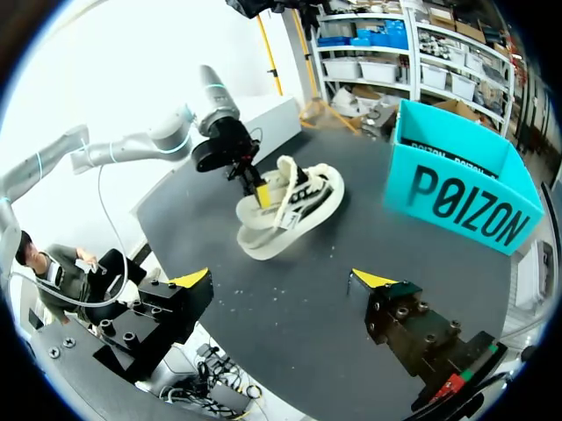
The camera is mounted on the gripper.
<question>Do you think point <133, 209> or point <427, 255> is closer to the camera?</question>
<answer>point <427, 255></answer>
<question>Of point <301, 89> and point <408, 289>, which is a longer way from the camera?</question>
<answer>point <301, 89></answer>
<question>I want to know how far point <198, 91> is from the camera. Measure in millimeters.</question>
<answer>around 298 mm</answer>
